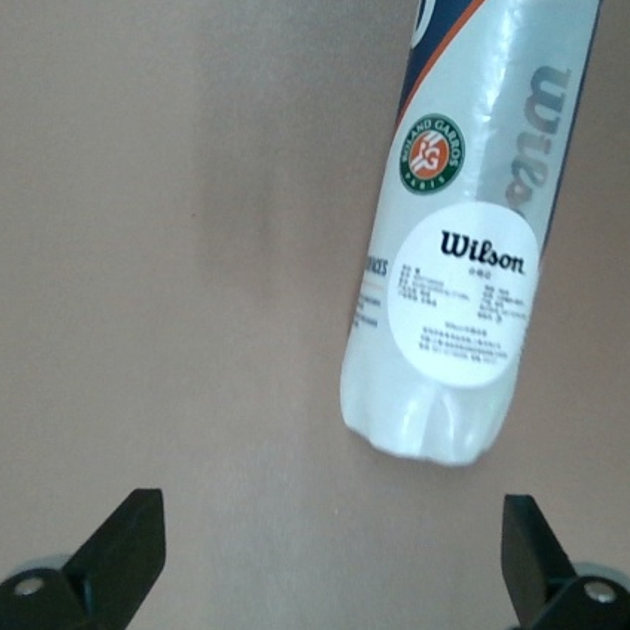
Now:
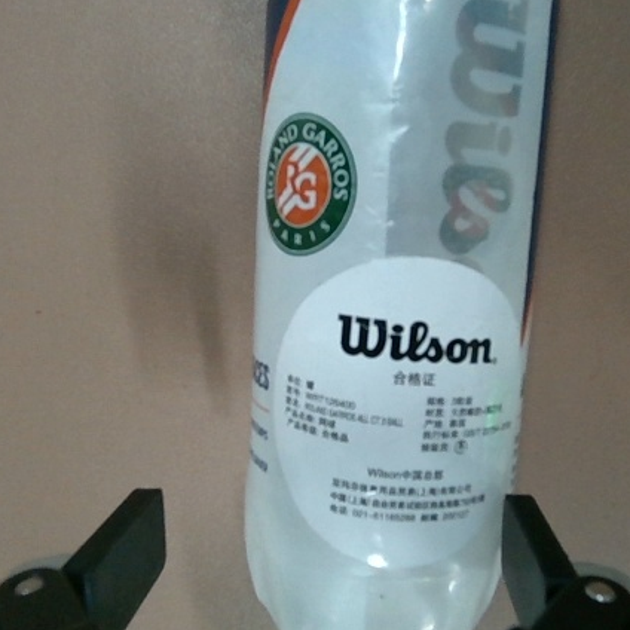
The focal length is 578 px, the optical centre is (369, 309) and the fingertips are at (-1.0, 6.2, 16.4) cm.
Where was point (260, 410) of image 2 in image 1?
[375, 289]
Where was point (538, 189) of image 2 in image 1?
[560, 177]
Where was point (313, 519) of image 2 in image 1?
[406, 351]
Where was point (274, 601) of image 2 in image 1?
[367, 409]
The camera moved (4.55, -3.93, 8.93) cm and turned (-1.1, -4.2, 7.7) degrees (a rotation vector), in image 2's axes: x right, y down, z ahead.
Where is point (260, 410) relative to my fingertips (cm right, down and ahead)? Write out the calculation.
Match in image 1: (375, 289)
Lens distortion: small
Without the rotation = (375, 289) rotated by (1.1, 4.2, -7.7) degrees = (414, 274)
Shift in x = 414 - 260 = 154 px
Pixels from centre = 414 - 369 = 45 px
Depth = (focal length * move right - pixels from centre * move ahead) / shift = (578 * 4.55 - 45 * 8.93) / 154 = (2629.9 - 401.85) / 154 = 2228.05 / 154 = 14.5 cm
Right of the camera = (x - centre x) * depth / focal length = (260 - 369) * 14.5 / 578 = -2.7 cm
Down from the camera = (y - centre y) * depth / focal length = (410 - 309) * 14.5 / 578 = 2.5 cm
From the fingertips = (right, down, depth) - fingertips = (-2.7, 2.5, 14.5) - (-1.0, 6.2, 16.4) = (-1.7, -3.7, -1.9) cm
Is that point where the fingertips would close? no
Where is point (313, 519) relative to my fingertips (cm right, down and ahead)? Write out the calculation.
Match in image 1: (406, 351)
Lens distortion: small
Without the rotation = (406, 351) rotated by (1.1, 4.2, -7.7) degrees = (453, 332)
Shift in y = 332 - 519 = -187 px
Pixels from centre = 332 - 309 = 23 px
Depth = (focal length * move down - pixels from centre * move ahead) / shift = (578 * (-3.93) - 23 * 8.93) / (-187) = (-2271.54 - 205.39) / (-187) = -2476.93 / (-187) = 13.2 cm
Right of the camera = (x - centre x) * depth / focal length = (313 - 369) * 13.2 / 578 = -1.3 cm
Down from the camera = (y - centre y) * depth / focal length = (519 - 309) * 13.2 / 578 = 4.8 cm
From the fingertips = (right, down, depth) - fingertips = (-1.3, 4.8, 13.2) - (-1.0, 6.2, 16.4) = (-0.3, -1.4, -3.2) cm
Is that point where the fingertips would close? maybe
